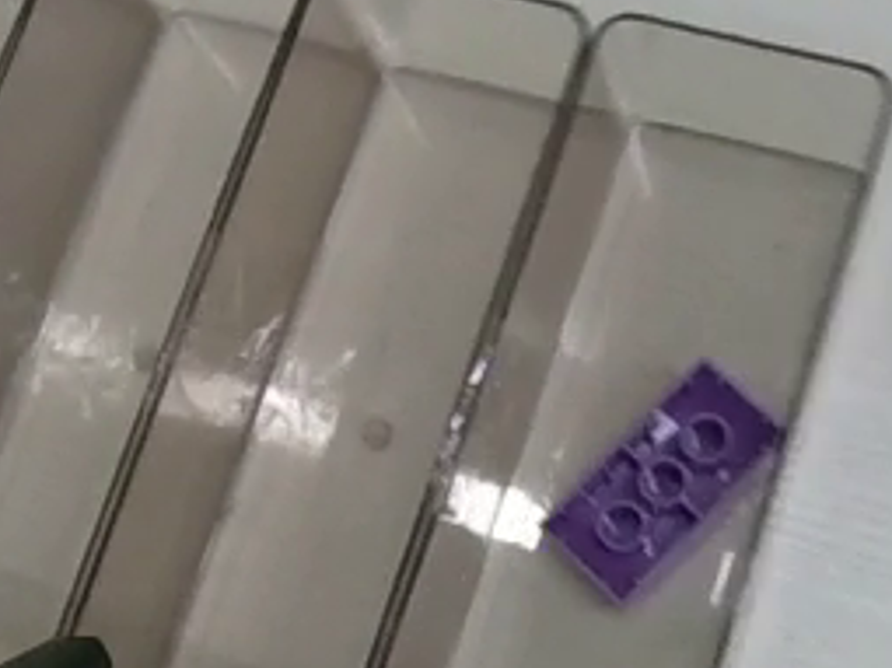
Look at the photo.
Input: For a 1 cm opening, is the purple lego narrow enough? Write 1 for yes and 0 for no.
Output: 0
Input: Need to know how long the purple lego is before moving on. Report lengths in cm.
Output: I make the purple lego about 6.3 cm.
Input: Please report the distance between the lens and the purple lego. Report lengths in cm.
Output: It's roughly 36.5 cm from the lens.
